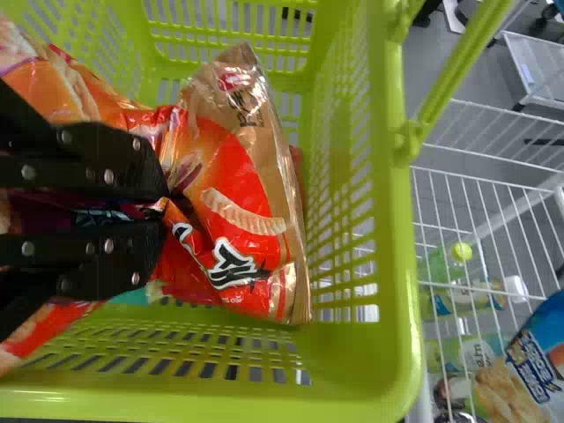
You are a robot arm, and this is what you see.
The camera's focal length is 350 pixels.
[request] Report the depth value at pixel [514, 357]. Roughly is fine.
[reply] roughly 32 cm
[request] What's the camera depth reading for pixel [545, 368]? Roughly is fine.
[reply] roughly 29 cm
[request] What's the depth to pixel [538, 403]? Roughly is fine.
[reply] roughly 29 cm
[request] Now find how far pixel [517, 397] is from pixel [547, 335]. Roughly is fine.
[reply] roughly 6 cm
[request] please estimate depth for pixel [508, 397]
Roughly is fine.
[reply] roughly 32 cm
[request] Next, the distance between pixel [508, 397] and pixel [514, 357]. Roughly is fine.
[reply] roughly 4 cm
[request] Can you tell how far pixel [547, 335] is from the camera? Roughly is fine.
[reply] roughly 30 cm
[request] Give the depth of pixel [517, 406] relative to the camera. Roughly is fine.
[reply] roughly 31 cm
